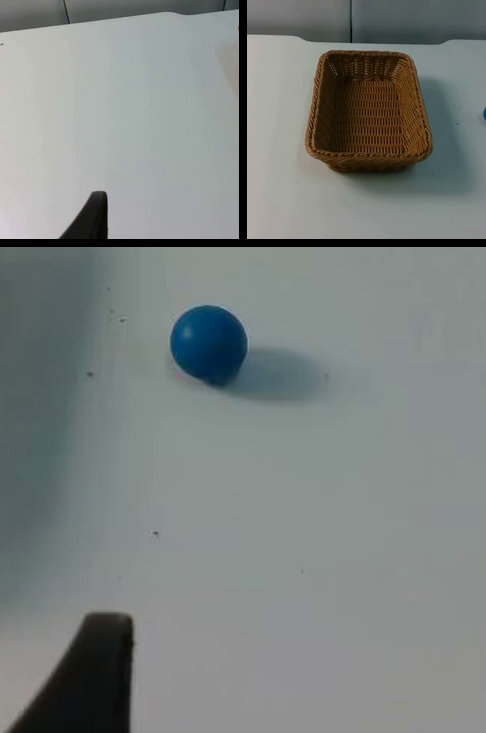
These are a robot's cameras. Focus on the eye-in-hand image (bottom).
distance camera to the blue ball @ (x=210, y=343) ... 48.3cm
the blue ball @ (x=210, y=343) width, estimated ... 4.3cm
